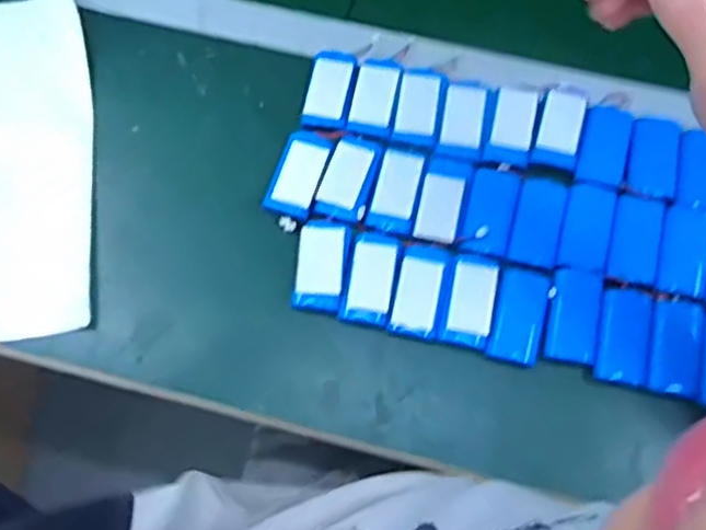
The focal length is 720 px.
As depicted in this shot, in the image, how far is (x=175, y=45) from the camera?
612 mm

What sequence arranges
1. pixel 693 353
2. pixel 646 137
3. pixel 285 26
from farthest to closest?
1. pixel 285 26
2. pixel 646 137
3. pixel 693 353

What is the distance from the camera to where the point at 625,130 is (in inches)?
21.68

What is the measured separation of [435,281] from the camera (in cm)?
52.3

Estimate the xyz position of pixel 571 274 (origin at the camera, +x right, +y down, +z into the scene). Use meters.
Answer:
(0.161, 0.007, 0.520)

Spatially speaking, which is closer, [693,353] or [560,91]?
[693,353]

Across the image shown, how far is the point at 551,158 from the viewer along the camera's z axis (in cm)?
54.7

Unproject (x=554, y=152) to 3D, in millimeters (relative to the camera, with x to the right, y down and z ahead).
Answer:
(156, -87, 546)

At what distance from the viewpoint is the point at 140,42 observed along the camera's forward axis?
616mm

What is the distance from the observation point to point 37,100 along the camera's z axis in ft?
2.05

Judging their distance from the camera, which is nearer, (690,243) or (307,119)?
(690,243)

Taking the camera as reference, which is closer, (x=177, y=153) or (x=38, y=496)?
(x=177, y=153)

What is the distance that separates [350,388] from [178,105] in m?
0.27

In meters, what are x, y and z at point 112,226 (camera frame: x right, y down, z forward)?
(-0.190, -0.031, 0.580)

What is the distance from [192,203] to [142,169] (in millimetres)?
52

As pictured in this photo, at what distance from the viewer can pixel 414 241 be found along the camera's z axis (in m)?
0.54

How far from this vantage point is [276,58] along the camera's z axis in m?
0.60

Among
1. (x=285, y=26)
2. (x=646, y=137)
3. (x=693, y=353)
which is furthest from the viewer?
(x=285, y=26)

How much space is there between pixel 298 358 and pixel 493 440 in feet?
0.51

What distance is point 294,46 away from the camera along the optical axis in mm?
601

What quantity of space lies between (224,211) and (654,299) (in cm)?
33.4

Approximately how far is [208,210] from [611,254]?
313mm

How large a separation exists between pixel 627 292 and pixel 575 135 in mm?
130
